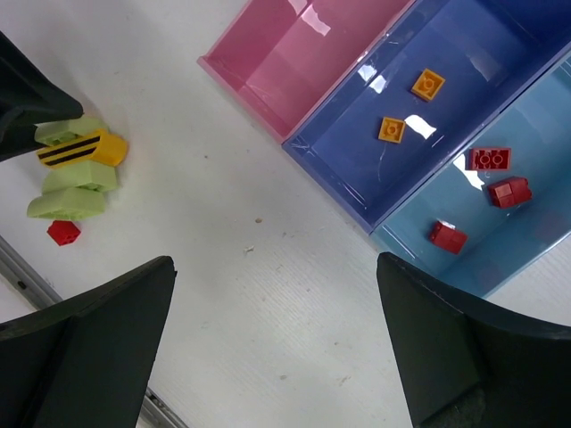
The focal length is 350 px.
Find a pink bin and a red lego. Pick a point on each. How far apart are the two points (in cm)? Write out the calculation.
Pink bin: pixel (286, 51), depth ≈ 27.0 cm
Red lego: pixel (447, 236), depth ≈ 25.1 cm
Offset in the image plane ≈ 18.2 cm
Depth offset = 27.0 − 25.1 = 1.9 cm
Distance = √(offset in the image plane² + depth offset²) = √(18.2² + 1.9²) = 18.3 cm
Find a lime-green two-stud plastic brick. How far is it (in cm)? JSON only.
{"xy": [74, 204], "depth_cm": 27.7}
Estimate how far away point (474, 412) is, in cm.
7.3
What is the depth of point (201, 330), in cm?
32.8
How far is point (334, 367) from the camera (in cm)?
30.5
